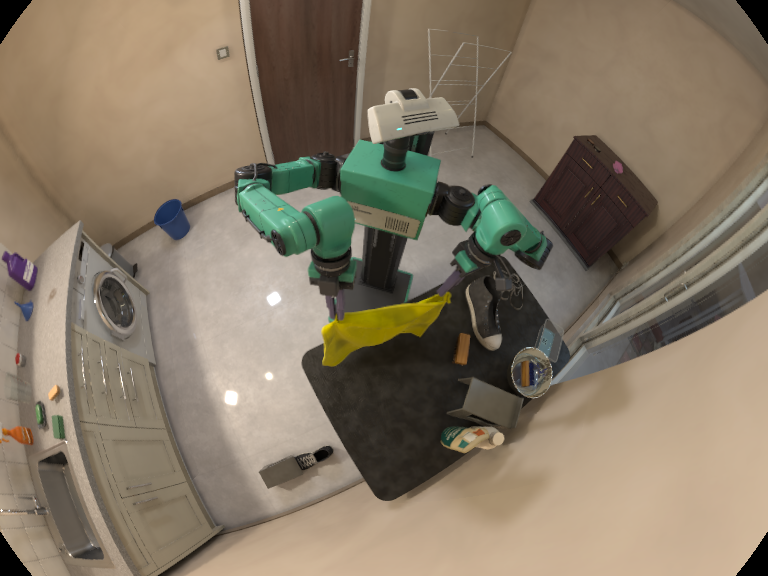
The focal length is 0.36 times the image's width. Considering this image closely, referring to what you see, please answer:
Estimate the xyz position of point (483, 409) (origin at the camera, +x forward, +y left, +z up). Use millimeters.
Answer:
(765, -313, -382)

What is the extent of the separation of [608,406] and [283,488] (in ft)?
5.303

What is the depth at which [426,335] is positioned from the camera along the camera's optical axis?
987 mm

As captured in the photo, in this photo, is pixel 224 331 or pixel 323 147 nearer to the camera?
pixel 224 331

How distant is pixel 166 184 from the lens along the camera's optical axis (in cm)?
168.0

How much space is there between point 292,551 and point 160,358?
1.557 metres

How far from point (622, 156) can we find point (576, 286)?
1.439m

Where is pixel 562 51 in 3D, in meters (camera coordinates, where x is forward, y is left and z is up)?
(1.622, -1.834, 2.430)

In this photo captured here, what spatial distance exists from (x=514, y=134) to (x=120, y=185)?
418.8 cm

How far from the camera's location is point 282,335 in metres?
1.637

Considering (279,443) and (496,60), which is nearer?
(279,443)

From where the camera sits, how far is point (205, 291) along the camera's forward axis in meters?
1.696

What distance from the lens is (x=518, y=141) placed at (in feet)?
9.241

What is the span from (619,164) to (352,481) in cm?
311.2

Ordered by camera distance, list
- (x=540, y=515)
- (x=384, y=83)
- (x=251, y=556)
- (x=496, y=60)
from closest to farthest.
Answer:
1. (x=540, y=515)
2. (x=251, y=556)
3. (x=384, y=83)
4. (x=496, y=60)

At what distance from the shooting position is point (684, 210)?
4.369 feet

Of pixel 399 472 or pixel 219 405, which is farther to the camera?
pixel 219 405

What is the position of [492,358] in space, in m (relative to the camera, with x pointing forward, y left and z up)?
(0.971, -0.416, -0.270)

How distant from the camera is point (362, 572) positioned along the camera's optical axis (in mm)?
392

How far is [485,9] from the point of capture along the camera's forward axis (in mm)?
1522

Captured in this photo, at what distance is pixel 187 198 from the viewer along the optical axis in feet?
6.339

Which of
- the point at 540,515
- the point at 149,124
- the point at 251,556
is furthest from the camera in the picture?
the point at 149,124

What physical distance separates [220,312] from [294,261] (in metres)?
0.645
